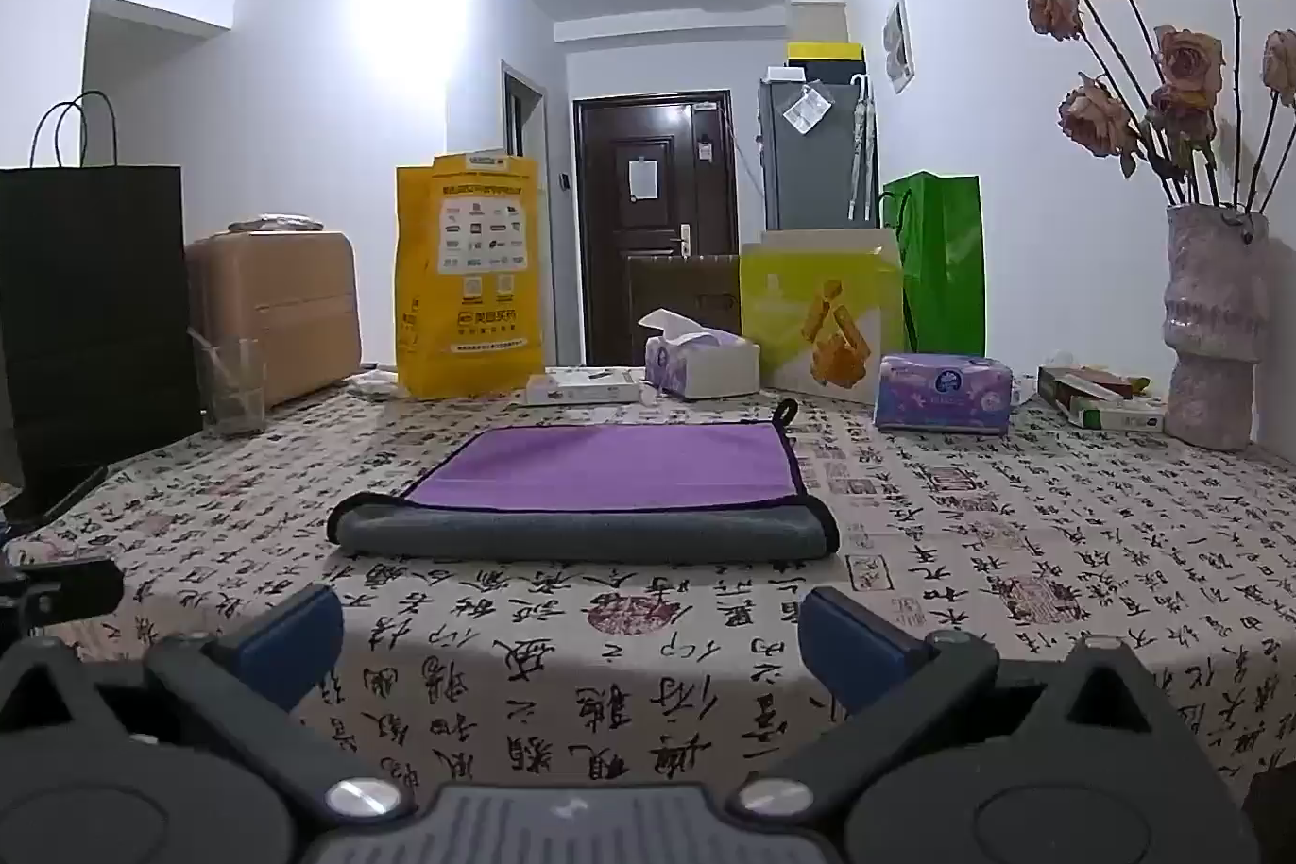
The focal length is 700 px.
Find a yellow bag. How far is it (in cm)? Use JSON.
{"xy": [468, 241], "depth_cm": 81.4}
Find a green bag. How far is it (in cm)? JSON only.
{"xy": [930, 211], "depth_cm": 70.4}
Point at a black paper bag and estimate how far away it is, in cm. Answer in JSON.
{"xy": [76, 284], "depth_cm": 57.0}
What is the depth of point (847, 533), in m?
0.396
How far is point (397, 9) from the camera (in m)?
2.895
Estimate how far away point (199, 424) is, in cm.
73.6
